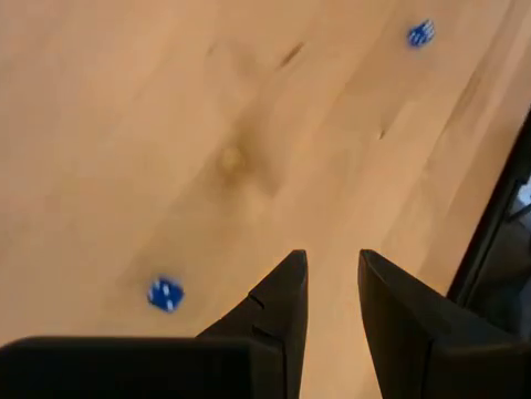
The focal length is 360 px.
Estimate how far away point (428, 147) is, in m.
0.290
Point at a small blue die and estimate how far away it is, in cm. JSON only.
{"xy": [165, 294], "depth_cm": 18.4}
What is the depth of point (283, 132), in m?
0.218
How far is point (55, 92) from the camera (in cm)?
15.7
